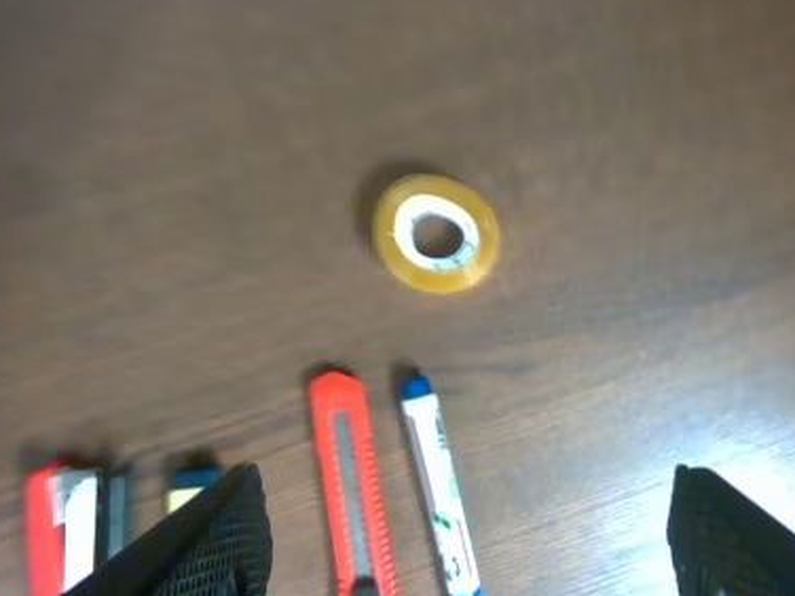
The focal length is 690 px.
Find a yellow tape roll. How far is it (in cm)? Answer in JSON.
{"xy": [421, 197], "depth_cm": 31.9}
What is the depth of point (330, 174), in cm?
33.5
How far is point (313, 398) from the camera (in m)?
0.319
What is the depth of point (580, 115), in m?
0.348
